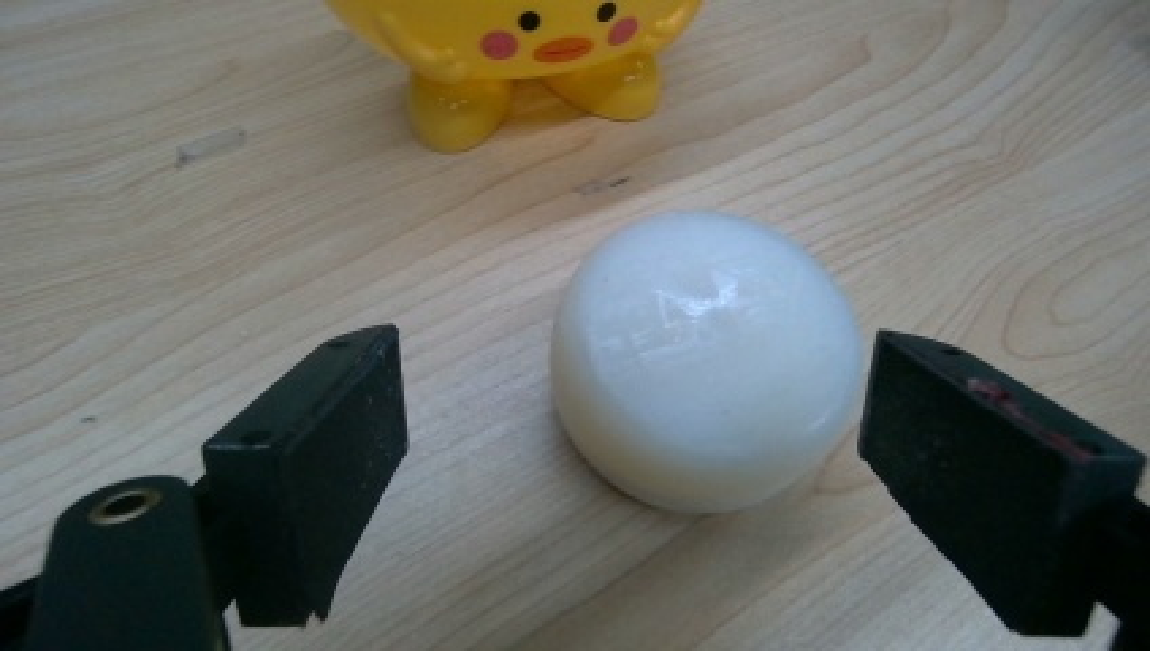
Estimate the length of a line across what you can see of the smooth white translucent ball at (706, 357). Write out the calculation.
Physical span ≈ 6.3 cm
Edges: (706, 212), (706, 511)
Apparent span = 511 − 212 = 299 px
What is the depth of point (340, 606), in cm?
12.1
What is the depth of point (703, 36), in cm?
23.5
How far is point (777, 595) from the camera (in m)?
0.127
